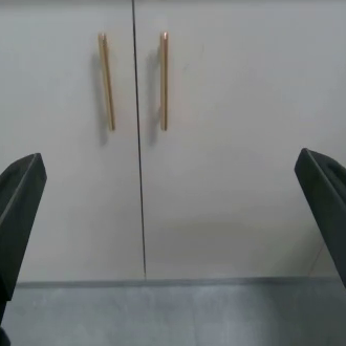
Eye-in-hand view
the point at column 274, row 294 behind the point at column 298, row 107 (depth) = 412 mm.
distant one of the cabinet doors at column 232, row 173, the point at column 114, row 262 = The point at column 114, row 262.
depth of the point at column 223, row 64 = 506 mm.
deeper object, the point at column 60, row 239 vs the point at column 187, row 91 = The point at column 60, row 239.
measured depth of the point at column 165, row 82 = 486 mm.
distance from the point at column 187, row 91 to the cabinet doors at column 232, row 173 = 194 mm.
